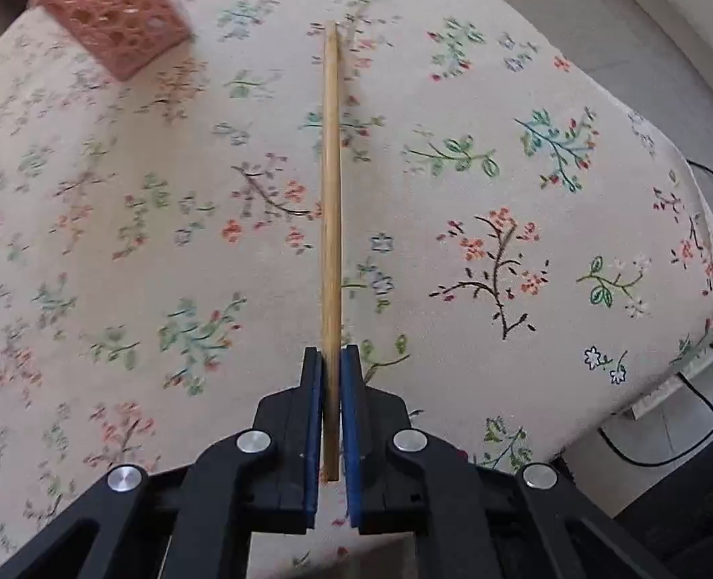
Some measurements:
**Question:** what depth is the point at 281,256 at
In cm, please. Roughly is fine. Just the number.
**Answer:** 19

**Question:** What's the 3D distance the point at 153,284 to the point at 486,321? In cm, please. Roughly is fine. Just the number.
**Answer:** 16

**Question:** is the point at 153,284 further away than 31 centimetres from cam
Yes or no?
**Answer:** No.

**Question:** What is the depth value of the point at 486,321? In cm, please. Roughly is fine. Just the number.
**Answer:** 17

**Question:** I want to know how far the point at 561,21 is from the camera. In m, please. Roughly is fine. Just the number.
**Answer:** 0.49

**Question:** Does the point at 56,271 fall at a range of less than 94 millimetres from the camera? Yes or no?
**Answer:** No.

